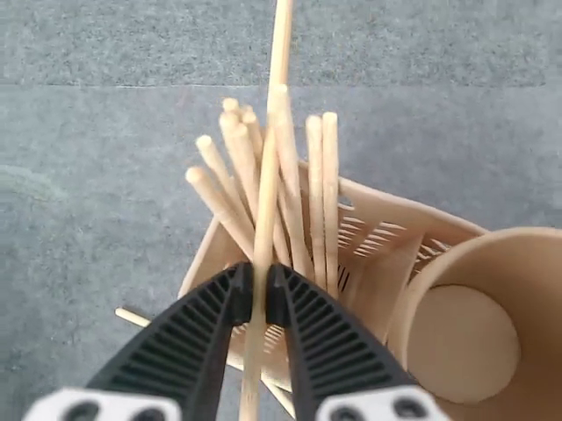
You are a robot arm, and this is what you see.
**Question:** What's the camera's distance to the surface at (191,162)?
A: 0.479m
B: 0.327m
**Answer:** B

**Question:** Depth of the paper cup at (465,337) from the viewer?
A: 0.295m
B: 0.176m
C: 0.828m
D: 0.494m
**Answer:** B

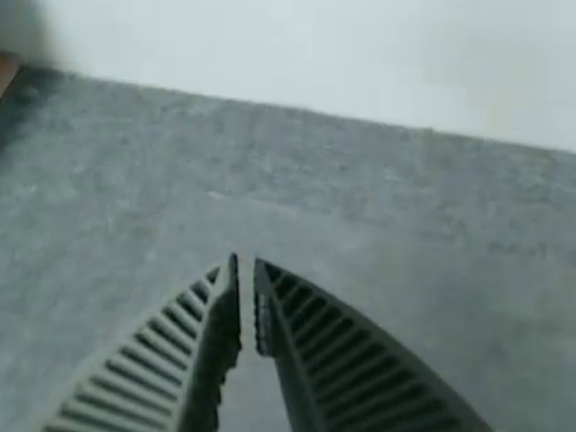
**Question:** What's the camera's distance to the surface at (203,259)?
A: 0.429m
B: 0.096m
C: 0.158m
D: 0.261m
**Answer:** A

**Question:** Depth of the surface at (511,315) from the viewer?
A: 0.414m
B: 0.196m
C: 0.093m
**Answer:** A

